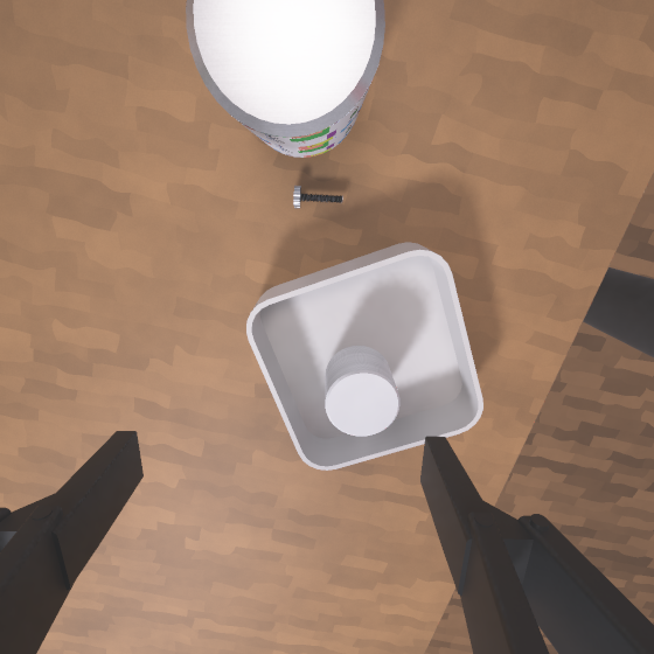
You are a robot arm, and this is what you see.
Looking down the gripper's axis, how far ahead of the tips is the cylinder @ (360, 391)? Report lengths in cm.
10.7 centimeters.
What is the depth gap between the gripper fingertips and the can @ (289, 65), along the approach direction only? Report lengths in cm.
4.6 centimeters.
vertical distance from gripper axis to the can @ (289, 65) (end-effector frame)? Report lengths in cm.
Up: 13.9 centimeters.
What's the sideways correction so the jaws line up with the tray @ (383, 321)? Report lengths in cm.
Right: 5.9 centimeters.
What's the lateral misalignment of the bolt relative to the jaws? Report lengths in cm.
Right: 0.9 centimeters.
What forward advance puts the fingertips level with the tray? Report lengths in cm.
15.3 centimeters.
